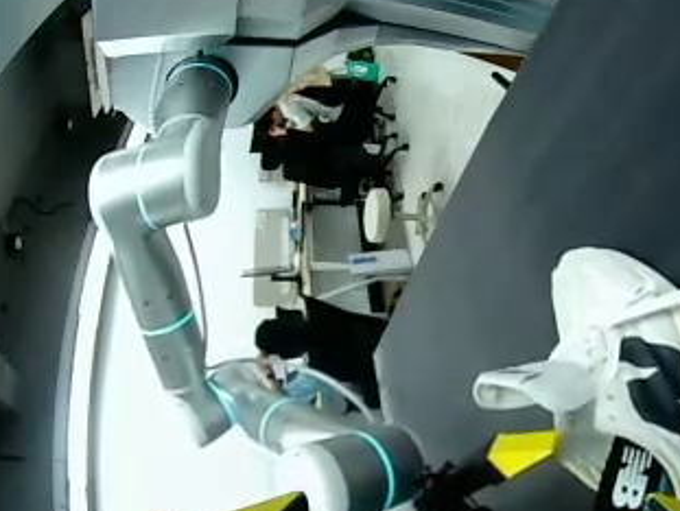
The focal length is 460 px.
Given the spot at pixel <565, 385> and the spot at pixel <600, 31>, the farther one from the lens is the spot at pixel <600, 31>.
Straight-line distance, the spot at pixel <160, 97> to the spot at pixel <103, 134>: 4.1 metres.
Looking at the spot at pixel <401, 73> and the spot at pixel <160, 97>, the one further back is the spot at pixel <401, 73>.
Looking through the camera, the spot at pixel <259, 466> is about 3.0 metres away.
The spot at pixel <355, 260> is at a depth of 3.4 metres.
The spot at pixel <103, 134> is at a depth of 4.1 metres.
